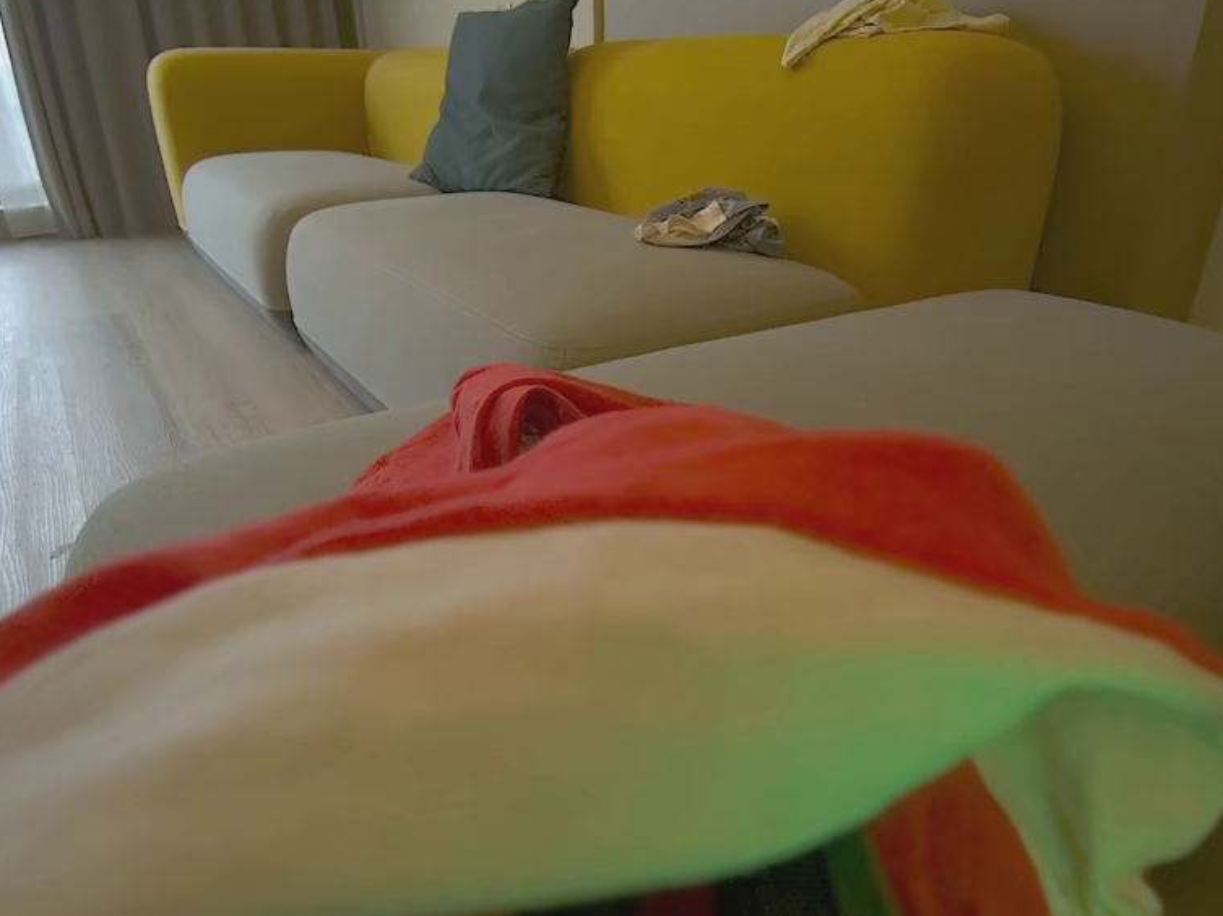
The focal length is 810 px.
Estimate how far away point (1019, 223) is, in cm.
117.8
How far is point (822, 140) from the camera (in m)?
1.170
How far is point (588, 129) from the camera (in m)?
1.605
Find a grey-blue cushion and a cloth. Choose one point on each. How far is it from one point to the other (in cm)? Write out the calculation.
Grey-blue cushion: at (496, 142), depth ≈ 168.6 cm
Cloth: at (718, 218), depth ≈ 113.4 cm
Offset across the image ≈ 52.1 cm
Depth offset = 168.6 - 113.4 = 55.2 cm
Straight-line distance = sqrt(offset across the image^2 + depth offset^2) = sqrt(52.1^2 + 55.2^2) = 75.9 cm
